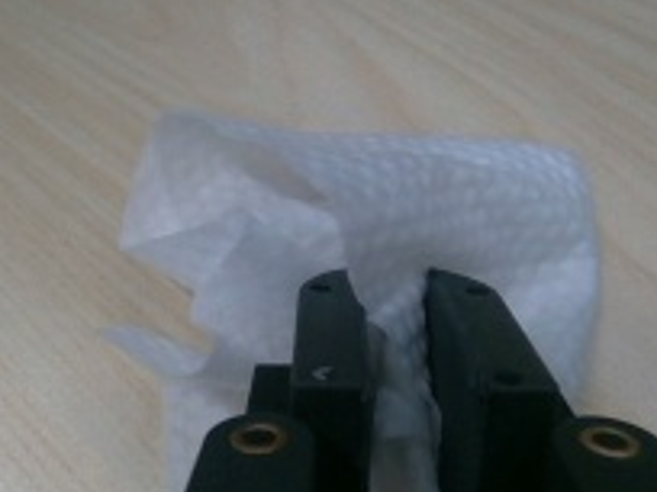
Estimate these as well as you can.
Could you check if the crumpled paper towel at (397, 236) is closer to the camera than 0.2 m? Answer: Yes.
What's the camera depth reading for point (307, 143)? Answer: Roughly 0.116 m from the viewpoint.
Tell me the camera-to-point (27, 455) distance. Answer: 0.109 m, roughly.
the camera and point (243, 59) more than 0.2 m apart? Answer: No.
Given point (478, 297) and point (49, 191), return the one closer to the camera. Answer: Point (478, 297) is nearer.
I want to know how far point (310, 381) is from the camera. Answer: Its depth is about 0.074 m.
